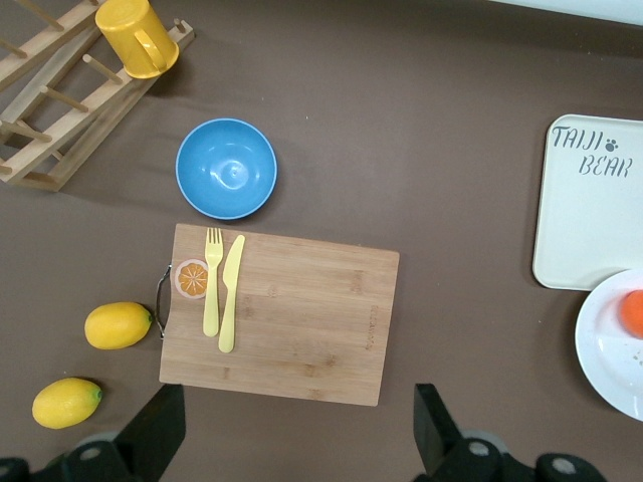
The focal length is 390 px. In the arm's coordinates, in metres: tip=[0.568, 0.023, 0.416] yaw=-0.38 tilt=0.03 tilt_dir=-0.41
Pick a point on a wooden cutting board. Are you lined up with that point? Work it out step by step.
Wooden cutting board: at (315, 298)
Going straight down, the gripper lands at: (309, 263)
Error right in the picture ≈ 0.009 m
Error up in the picture ≈ -0.054 m
Picture right, in the arm's axes = (cos(yaw), sin(yaw)) = (cos(-0.38), sin(-0.38)) = (0.929, -0.371)
Picture up, in the arm's axes = (-sin(yaw), cos(yaw)) = (0.371, 0.929)
Move = error right × picture right + error up × picture up = 0.009 × (0.929, -0.371) + (-0.054) × (0.371, 0.929) = (-0.012, -0.054) m
Target = tip + move = (0.568, 0.023) + (-0.012, -0.054) = (0.556, -0.031) m
Distance to move = √((-0.012)² + (-0.054)²) = 0.055 m
Lined up (within 0.02 m)? 0.055 ≥ 0.02, so no
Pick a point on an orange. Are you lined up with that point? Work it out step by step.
Orange: at (191, 276)
Going straight down, the gripper lands at: (309, 263)
Error right in the picture ≈ -0.172 m
Error up in the picture ≈ -0.015 m
Picture right, in the arm's axes = (cos(yaw), sin(yaw)) = (cos(-0.38), sin(-0.38)) = (0.929, -0.371)
Picture up, in the arm's axes = (-sin(yaw), cos(yaw)) = (0.371, 0.929)
Move = error right × picture right + error up × picture up = -0.172 × (0.929, -0.371) + (-0.015) × (0.371, 0.929) = (-0.165, 0.050) m
Target = tip + move = (0.568, 0.023) + (-0.165, 0.050) = (0.403, 0.073) m
Distance to move = √((-0.165)² + 0.050²) = 0.172 m
Lined up (within 0.02 m)? 0.172 ≥ 0.02, so no
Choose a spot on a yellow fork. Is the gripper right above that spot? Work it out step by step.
Yellow fork: at (213, 240)
Going straight down, the gripper lands at: (309, 263)
Error right in the picture ≈ -0.136 m
Error up in the picture ≈ 0.037 m
Picture right, in the arm's axes = (cos(yaw), sin(yaw)) = (cos(-0.38), sin(-0.38)) = (0.929, -0.371)
Picture up, in the arm's axes = (-sin(yaw), cos(yaw)) = (0.371, 0.929)
Move = error right × picture right + error up × picture up = -0.136 × (0.929, -0.371) + 0.037 × (0.371, 0.929) = (-0.113, 0.085) m
Target = tip + move = (0.568, 0.023) + (-0.113, 0.085) = (0.455, 0.108) m
Distance to move = √((-0.113)² + 0.085²) = 0.141 m
Lined up (within 0.02 m)? 0.141 ≥ 0.02, so no
